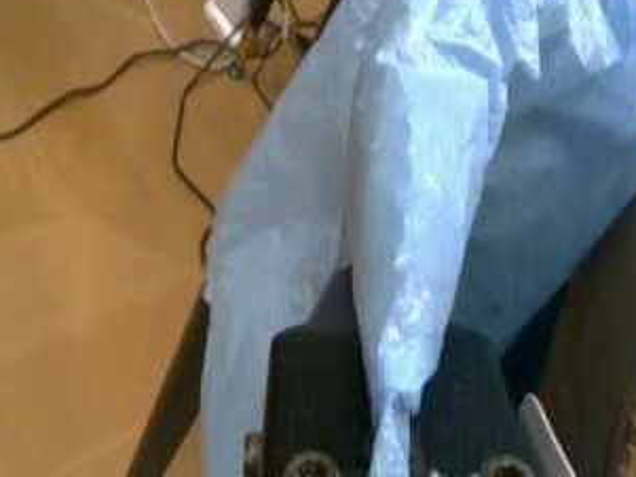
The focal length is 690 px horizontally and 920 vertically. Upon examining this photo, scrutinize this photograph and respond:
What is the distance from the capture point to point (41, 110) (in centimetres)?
108.1

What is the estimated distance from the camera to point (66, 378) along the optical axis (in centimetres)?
88.0

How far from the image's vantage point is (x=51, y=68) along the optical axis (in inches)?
44.56

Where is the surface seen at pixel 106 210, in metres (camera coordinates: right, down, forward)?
(-0.318, -0.031, 1.036)

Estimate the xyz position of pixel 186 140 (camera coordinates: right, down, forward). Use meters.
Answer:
(-0.221, -0.123, 1.173)

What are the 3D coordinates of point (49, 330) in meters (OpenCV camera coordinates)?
(-0.357, 0.093, 0.904)

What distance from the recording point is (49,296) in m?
0.930

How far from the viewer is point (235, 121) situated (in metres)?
1.240

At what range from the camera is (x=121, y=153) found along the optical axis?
1.103m

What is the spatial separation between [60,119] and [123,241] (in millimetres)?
197

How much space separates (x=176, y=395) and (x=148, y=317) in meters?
0.393

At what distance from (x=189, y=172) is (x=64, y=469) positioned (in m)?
0.444

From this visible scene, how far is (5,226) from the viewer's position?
955 mm

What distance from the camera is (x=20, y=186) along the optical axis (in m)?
0.996

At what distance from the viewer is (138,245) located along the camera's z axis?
102.7cm
